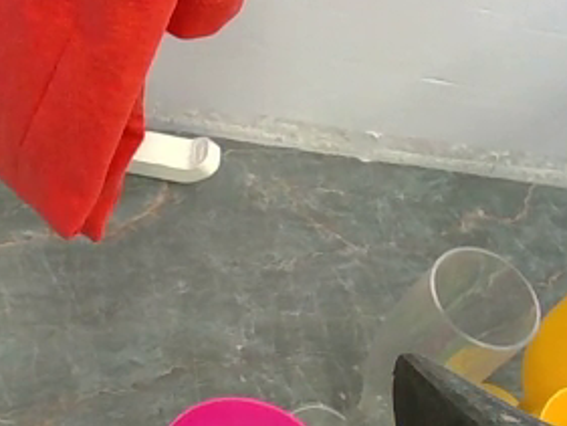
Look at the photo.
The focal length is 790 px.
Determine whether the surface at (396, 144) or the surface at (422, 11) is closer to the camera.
The surface at (422, 11).
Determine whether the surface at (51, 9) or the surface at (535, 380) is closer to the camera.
The surface at (51, 9).
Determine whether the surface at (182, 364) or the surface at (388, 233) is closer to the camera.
The surface at (182, 364).
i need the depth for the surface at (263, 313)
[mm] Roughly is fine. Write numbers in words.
Five hundred seventy-four millimetres.
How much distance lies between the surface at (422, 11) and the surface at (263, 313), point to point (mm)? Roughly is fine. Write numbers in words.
Two hundred forty-three millimetres.
